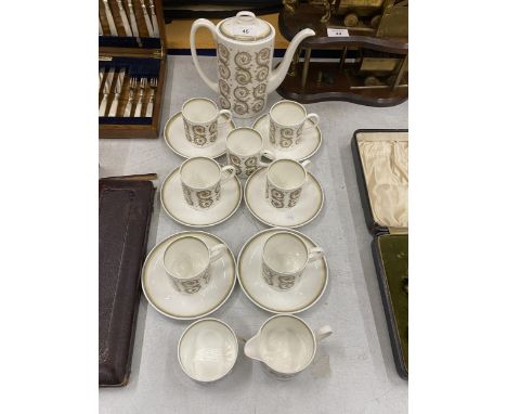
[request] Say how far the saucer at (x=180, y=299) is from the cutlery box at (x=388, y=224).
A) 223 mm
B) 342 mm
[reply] B
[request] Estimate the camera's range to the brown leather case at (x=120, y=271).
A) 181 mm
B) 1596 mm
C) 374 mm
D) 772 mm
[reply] D
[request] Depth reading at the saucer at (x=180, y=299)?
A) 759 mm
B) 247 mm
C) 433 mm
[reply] A
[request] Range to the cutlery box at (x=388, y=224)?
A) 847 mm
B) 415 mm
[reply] A
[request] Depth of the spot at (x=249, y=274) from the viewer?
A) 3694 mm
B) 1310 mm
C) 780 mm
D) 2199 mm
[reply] C
